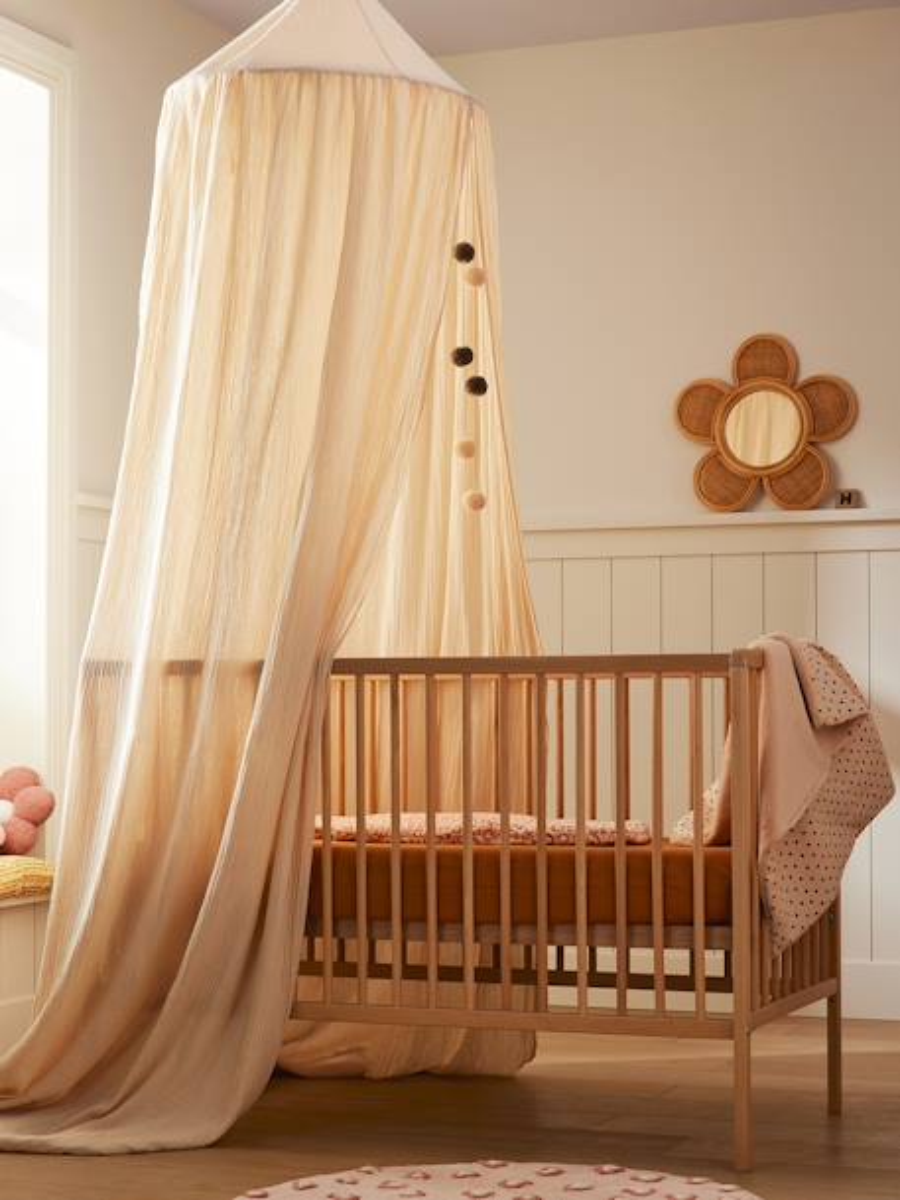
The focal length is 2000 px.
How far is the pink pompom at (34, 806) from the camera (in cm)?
416.4
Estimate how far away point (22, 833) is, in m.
4.14
